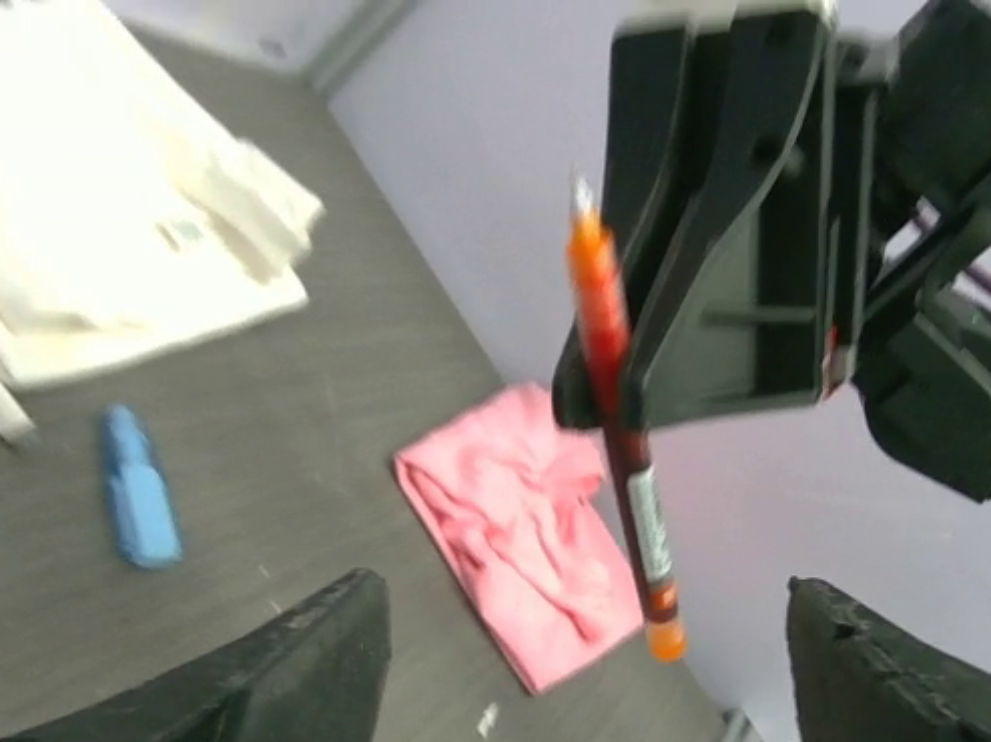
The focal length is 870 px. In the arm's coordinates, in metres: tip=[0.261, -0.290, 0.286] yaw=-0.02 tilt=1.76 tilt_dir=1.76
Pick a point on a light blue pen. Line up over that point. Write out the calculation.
Light blue pen: pixel (147, 532)
Going straight down, the gripper lands: below the image
Gap right in the image ≈ -0.034 m
Gap up in the image ≈ 0.201 m
Image right, in the arm's axes = (cos(yaw), sin(yaw)) = (cos(-0.02), sin(-0.02)) = (1.000, -0.020)
Image up, in the arm's axes = (-sin(yaw), cos(yaw)) = (0.020, 1.000)
Move = gap right · image right + gap up · image up = -0.034 · (1.000, -0.020) + 0.201 · (0.020, 1.000) = (-0.030, 0.202) m
Target = tip + move = (0.261, -0.290) + (-0.030, 0.202) = (0.231, -0.088) m
Distance to move = √((-0.030)² + 0.202²) = 0.204 m
Lined up already (within 0.02 m)? 0.204 ≥ 0.02, so no
